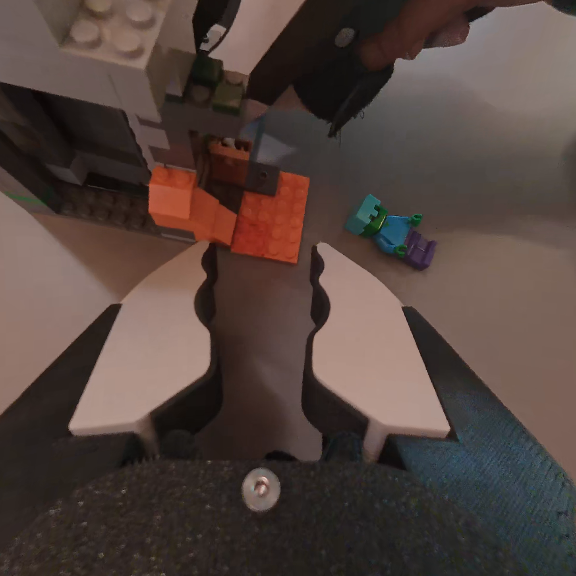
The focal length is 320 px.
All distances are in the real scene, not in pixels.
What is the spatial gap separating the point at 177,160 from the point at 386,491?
10.2cm

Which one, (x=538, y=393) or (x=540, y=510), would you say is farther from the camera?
(x=538, y=393)

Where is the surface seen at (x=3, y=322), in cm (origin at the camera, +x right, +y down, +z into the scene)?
(-12.0, 1.4, 12.7)

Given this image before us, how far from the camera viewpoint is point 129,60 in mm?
55

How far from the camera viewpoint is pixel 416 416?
68mm

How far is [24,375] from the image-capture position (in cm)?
12.4

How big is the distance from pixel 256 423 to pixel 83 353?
83mm

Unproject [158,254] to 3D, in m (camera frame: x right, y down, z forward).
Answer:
(-0.062, -0.016, 0.145)

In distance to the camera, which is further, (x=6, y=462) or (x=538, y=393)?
(x=538, y=393)

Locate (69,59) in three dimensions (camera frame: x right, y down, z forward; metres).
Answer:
(-0.041, -0.043, 0.055)

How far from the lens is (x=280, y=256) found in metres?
0.150

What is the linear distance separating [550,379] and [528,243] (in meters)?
0.070

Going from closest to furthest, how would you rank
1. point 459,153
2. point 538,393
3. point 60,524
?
point 60,524, point 538,393, point 459,153

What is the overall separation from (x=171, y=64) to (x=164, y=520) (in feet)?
0.284

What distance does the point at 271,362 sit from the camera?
144mm

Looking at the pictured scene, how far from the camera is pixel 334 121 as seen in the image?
5.24 inches

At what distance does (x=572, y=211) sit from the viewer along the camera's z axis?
0.634 ft

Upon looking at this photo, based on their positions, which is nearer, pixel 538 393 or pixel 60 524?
pixel 60 524

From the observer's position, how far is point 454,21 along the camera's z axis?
0.389 feet

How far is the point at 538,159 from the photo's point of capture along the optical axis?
0.199 metres

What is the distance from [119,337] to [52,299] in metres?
0.081

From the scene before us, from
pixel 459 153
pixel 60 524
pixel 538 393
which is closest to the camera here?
pixel 60 524

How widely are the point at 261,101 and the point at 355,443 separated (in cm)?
10.9
